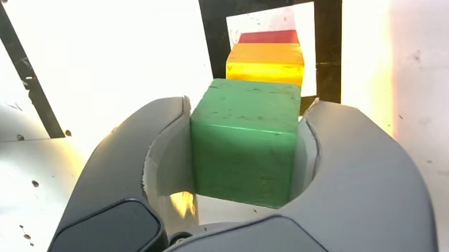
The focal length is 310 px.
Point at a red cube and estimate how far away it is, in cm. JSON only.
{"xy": [269, 38], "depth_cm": 20.9}
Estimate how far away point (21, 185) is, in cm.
38.6
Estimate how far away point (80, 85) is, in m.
0.291
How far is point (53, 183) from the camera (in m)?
0.370
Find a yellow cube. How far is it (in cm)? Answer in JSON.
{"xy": [266, 63], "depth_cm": 15.9}
